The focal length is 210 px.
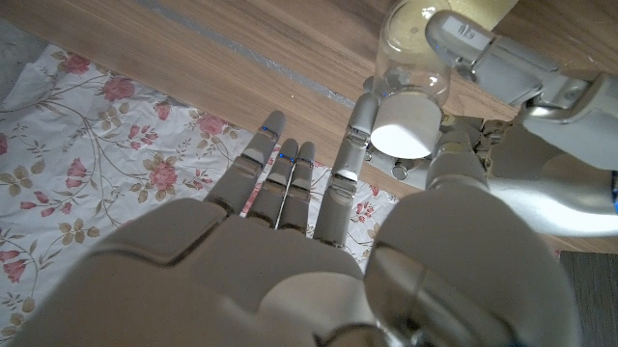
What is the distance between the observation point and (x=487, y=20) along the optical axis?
0.565ft

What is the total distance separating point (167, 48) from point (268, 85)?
6.74 inches

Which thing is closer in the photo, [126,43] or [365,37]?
[365,37]

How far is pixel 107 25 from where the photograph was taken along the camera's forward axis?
34.2 centimetres

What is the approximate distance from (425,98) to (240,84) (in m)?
0.328

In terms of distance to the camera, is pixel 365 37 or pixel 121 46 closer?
pixel 365 37

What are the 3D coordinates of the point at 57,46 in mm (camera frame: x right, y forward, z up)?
(-533, 449, 260)

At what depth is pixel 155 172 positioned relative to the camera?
1.605 feet

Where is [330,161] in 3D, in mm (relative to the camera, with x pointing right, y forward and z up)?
(48, 564, 48)

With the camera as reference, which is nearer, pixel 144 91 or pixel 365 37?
pixel 365 37

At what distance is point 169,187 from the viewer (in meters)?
0.492

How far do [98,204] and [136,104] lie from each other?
8.53 inches

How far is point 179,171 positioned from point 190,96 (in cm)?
16.0

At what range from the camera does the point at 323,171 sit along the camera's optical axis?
0.595 metres

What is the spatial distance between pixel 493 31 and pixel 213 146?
0.532 metres

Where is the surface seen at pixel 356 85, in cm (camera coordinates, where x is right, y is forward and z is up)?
(6.2, 30.2, 12.5)

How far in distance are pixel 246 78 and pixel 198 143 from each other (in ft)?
0.809

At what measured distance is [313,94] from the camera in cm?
34.7

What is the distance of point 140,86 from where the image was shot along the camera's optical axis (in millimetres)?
493

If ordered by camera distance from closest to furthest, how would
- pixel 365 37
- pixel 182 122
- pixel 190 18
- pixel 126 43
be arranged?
pixel 365 37 → pixel 190 18 → pixel 126 43 → pixel 182 122

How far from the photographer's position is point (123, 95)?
48.2cm

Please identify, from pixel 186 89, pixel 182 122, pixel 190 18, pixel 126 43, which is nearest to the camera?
pixel 190 18

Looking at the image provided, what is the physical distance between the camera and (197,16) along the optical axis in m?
0.277
